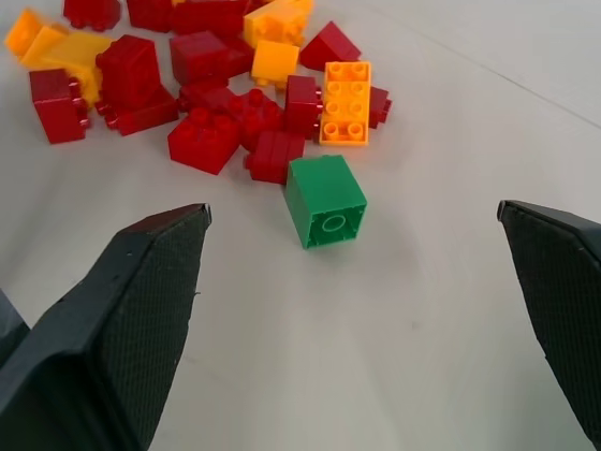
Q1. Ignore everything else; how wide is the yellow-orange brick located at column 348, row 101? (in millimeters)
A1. The yellow-orange brick located at column 348, row 101 has a width of 31 millimeters.

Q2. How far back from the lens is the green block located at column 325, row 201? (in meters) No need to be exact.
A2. The green block located at column 325, row 201 is at a depth of 0.22 meters.

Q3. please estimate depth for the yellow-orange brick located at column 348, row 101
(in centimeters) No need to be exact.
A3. The yellow-orange brick located at column 348, row 101 sits 29 centimeters from the camera.

